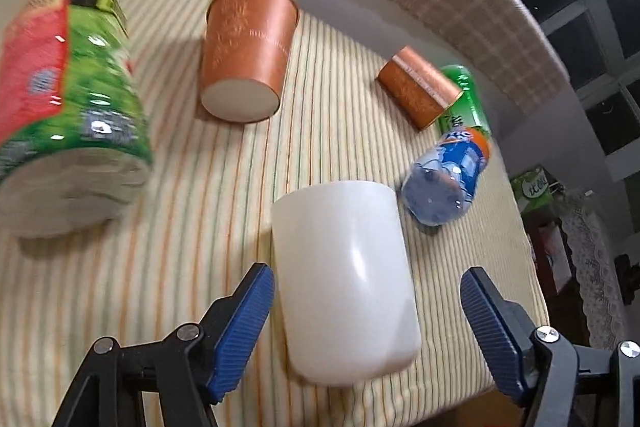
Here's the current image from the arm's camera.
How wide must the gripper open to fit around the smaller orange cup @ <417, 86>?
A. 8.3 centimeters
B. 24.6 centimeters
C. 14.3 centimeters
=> A
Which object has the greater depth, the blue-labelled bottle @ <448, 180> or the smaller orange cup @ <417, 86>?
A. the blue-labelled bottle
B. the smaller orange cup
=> B
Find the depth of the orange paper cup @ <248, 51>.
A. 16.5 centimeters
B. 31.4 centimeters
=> A
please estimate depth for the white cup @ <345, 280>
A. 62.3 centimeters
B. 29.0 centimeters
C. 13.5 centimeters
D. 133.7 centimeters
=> C
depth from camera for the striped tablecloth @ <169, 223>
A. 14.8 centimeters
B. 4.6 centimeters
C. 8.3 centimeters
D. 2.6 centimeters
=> A
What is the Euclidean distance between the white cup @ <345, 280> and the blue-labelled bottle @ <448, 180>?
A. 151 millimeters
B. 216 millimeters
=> A
